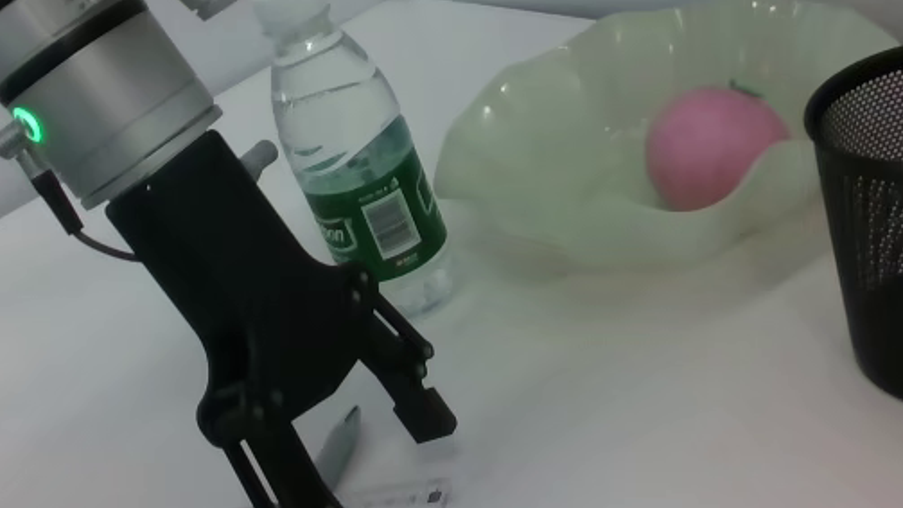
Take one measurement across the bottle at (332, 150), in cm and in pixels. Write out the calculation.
True span ≈ 5.8 cm
Endpoints: (292, 167), (405, 122)
Apparent span = √((405 - 292)² + (167 - 122)²) = 122 px
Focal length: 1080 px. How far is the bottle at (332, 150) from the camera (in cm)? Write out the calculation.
Depth = focal length × true span / apparent span = 1080 × 5.8 / 122 = 51.3 cm
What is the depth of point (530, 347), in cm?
49.2
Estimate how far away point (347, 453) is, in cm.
47.2
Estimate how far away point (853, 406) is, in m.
0.396
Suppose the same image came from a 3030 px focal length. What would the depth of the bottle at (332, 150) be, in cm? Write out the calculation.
Depth = focal length × true span / apparent span = 3030 × 5.8 / 122 = 144.0 cm
